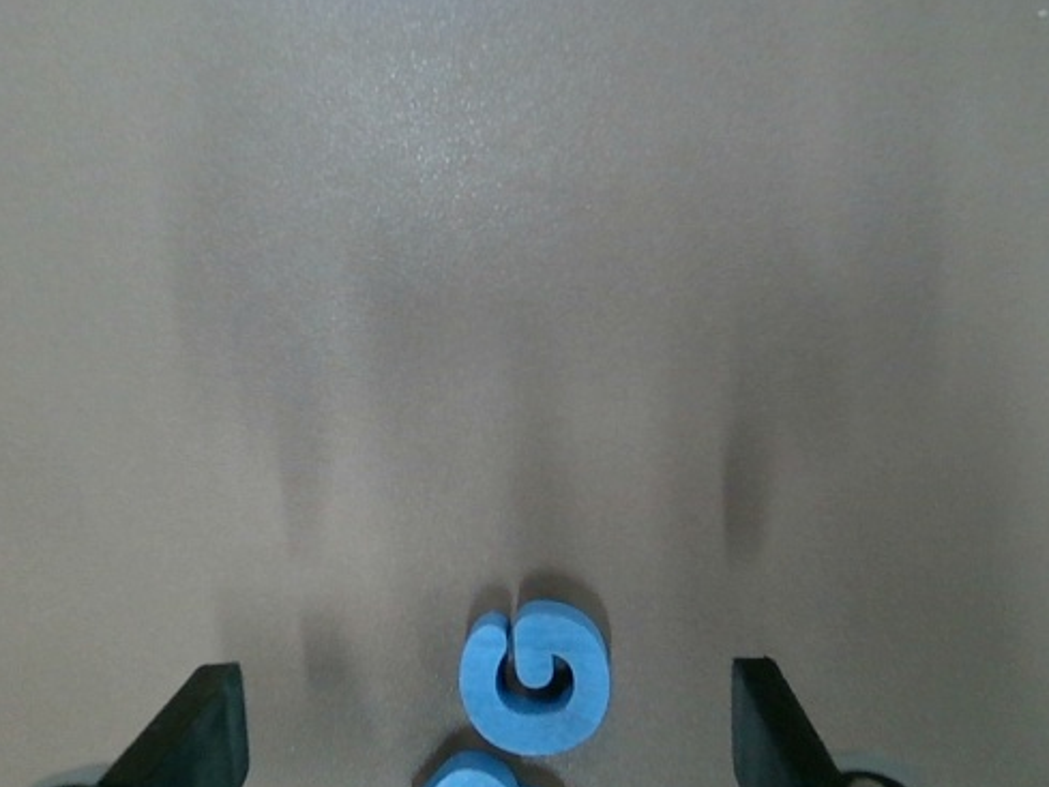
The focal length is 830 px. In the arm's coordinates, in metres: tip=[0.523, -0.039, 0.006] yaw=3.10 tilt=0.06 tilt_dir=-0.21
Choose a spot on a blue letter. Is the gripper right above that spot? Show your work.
Blue letter: at (524, 723)
Going straight down, the gripper lands at: (495, 654)
Gap right in the picture ≈ 0.007 m
Gap up in the picture ≈ -0.015 m
Picture right, in the arm's axes = (cos(yaw), sin(yaw)) = (cos(3.10), sin(3.10)) = (-0.999, 0.042)
Picture up, in the arm's axes = (-sin(yaw), cos(yaw)) = (-0.042, -0.999)
Move = gap right × picture right + gap up × picture up = 0.007 × (-0.999, 0.042) + (-0.015) × (-0.042, -0.999) = (-0.006, 0.015) m
New position = tip + move = (0.523, -0.039) + (-0.006, 0.015) = (0.517, -0.024) m
Distance to move = √((-0.006)² + 0.015²) = 0.016 m
Lined up (within 0.02 m)? 0.016 < 0.02, so yes
